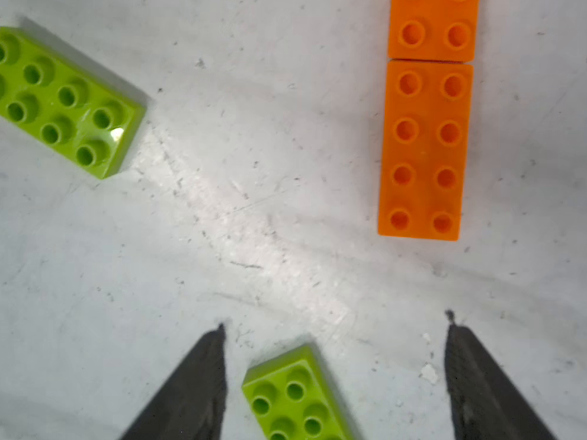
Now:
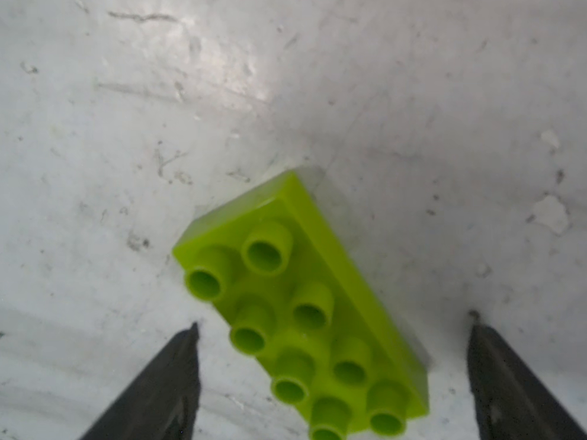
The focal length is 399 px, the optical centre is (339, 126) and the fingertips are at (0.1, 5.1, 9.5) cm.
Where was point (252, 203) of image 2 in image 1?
[287, 362]
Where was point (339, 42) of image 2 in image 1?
[336, 287]
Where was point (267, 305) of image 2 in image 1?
[292, 421]
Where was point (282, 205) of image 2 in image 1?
[303, 363]
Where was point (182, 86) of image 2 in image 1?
[259, 298]
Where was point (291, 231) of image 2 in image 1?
[307, 377]
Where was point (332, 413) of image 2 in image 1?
out of view
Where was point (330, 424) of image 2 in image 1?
out of view
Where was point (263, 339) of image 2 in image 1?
out of view
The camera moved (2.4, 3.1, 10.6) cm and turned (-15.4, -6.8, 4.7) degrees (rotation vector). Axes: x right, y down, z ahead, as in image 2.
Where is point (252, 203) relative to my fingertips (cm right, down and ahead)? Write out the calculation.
Match in image 1: (287, 362)
Lens distortion: small
With the camera's turn undone = (287, 362) rotated by (15.4, 6.8, -4.7) degrees = (351, 235)
Shift in x = 351 - 252 = 99 px
Pixels from centre = 351 - 339 = 12 px
Depth = (focal length × move right - pixels from centre × move ahead) / shift = (399 × 2.4 - 12 × 10.6) / 99 = (957.6 - 127.2) / 99 = 830.4 / 99 = 8.4 cm
Right of the camera = (x - centre x) × depth / focal length = (252 - 339) × 8.4 / 399 = -1.8 cm
Down from the camera = (y - centre y) × depth / focal length = (203 - 126) × 8.4 / 399 = 1.6 cm
From the fingertips = (right, down, depth) - fingertips = (-1.8, 1.6, 8.4) - (0.1, 5.1, 9.5) = (-1.9, -3.5, -1.1) cm
Between the fingers? no
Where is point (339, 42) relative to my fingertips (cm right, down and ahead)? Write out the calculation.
Match in image 1: (336, 287)
Lens distortion: small, but non-square pixels can throw off triangulation
Estimated depth ≈ 7.5 cm
Right of the camera = (x - centre x) × depth / focal length = (339 - 339) × 7.5 / 399 = 0.0 cm
Down from the camera = (y - centre y) × depth / focal length = (42 - 126) × 7.5 / 399 = -1.6 cm
From the fingertips = (right, down, depth) - fingertips = (0.0, -1.6, 7.5) - (0.1, 5.1, 9.5) = (-0.1, -6.7, -2.0) cm
Between the fingers? no
